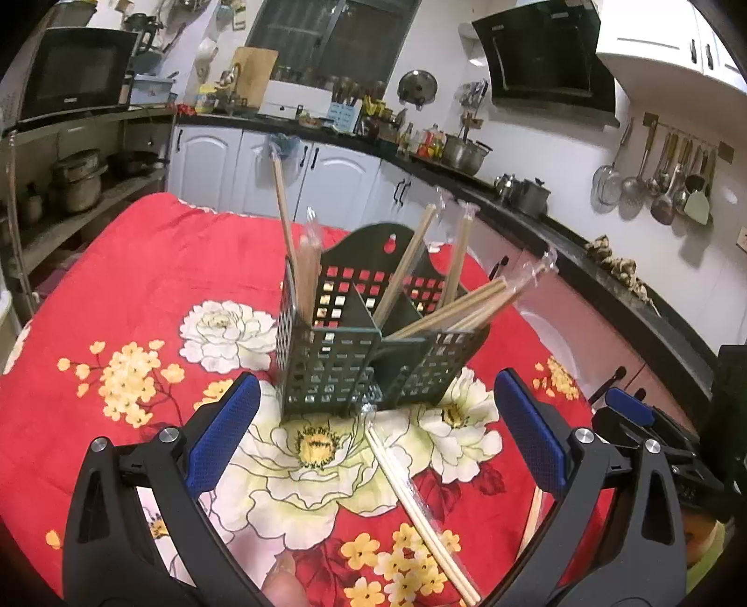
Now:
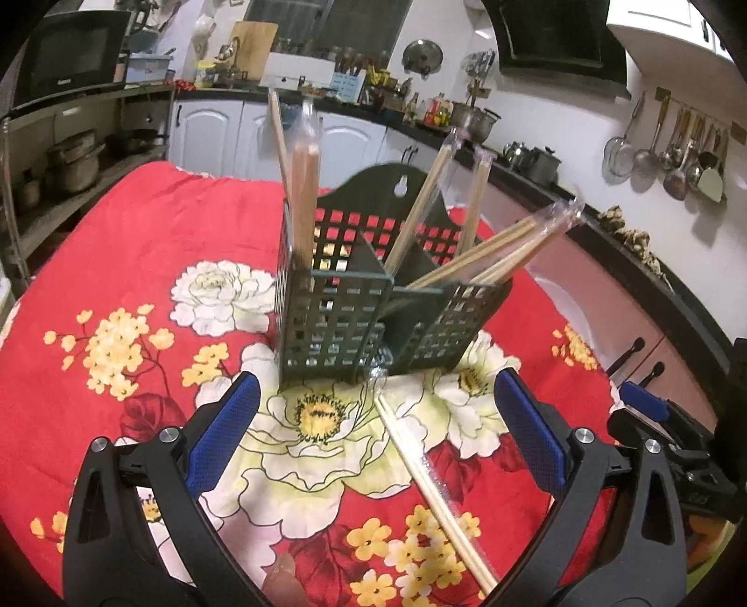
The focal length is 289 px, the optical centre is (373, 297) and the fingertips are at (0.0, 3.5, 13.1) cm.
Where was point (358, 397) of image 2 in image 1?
[350, 429]
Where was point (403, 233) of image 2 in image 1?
[392, 285]
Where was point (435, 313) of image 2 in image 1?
[419, 357]
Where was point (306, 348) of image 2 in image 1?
[305, 387]
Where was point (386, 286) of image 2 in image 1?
[375, 338]
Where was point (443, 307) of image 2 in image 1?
[426, 352]
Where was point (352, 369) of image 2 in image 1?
[345, 405]
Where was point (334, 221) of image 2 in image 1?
[330, 275]
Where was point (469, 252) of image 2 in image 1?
[450, 306]
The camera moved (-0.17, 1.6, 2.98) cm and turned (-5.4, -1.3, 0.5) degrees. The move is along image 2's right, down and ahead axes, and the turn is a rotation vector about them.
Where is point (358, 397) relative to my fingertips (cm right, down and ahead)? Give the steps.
In image 1: (350, 429)
Lens distortion: small
Without the rotation = (350, 429) rotated by (5.4, 1.3, -0.5) degrees = (358, 397)
Parallax in x = 358 - 358 = 0 px, too small to triangulate
Depth ≈ 21.6 cm
Right of the camera ≈ -1.2 cm
Down from the camera ≈ 7.8 cm
Offset = (right, down, depth) - fingertips = (-1.2, 7.8, 21.6) - (0.0, 3.5, 13.1) = (-1.2, 4.3, 8.5) cm
Between the fingers? no
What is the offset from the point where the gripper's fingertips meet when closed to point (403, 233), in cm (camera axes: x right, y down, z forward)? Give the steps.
In image 1: (392, 285)
Lens distortion: too large to triangulate
Depth ≈ 22.2 cm
Right of the camera = (x - centre x) * depth / focal length = (403 - 373) * 22.2 / 289 = 2.3 cm
Down from the camera = (y - centre y) * depth / focal length = (233 - 297) * 22.2 / 289 = -4.9 cm
Offset = (right, down, depth) - fingertips = (2.3, -4.9, 22.2) - (0.0, 3.5, 13.1) = (2.3, -8.4, 9.1) cm
Between the fingers? no
